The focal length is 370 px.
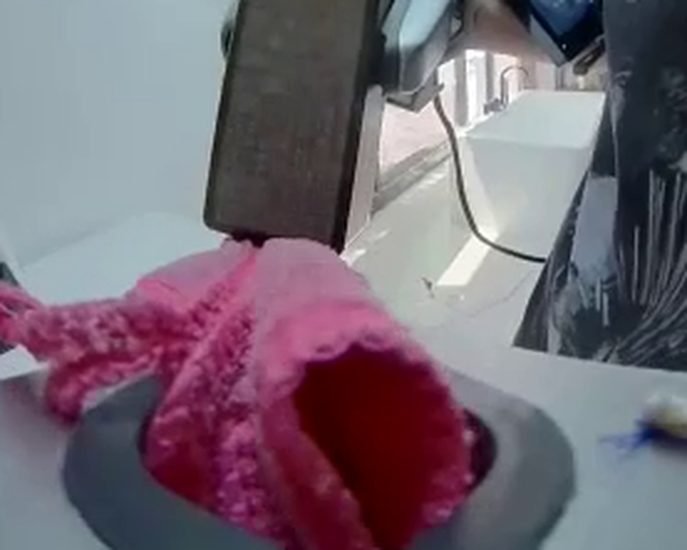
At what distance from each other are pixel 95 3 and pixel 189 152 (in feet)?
1.723

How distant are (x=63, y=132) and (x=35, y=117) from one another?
0.264ft

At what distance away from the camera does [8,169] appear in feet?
2.376

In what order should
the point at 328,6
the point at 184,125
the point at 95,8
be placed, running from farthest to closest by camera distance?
the point at 184,125 → the point at 95,8 → the point at 328,6

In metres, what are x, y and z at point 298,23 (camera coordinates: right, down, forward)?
(-0.017, -0.092, 0.117)

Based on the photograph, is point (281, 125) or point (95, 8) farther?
point (95, 8)

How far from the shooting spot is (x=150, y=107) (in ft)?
3.072

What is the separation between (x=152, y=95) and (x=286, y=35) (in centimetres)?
104.5

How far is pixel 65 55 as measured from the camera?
700mm

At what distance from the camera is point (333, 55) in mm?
120

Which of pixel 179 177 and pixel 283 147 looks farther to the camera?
pixel 179 177

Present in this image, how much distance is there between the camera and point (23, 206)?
0.788 m

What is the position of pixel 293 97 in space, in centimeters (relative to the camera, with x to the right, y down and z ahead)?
(-1.9, -6.4, 12.7)

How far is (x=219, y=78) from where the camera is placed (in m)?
1.061

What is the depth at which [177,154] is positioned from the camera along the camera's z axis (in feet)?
3.484

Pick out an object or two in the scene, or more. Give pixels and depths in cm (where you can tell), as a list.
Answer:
- cloth (283, 402)
- dark soap dispenser (293, 92): 12.6 cm

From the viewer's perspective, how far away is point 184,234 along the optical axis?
2.910 ft

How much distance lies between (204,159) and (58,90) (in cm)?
50.0
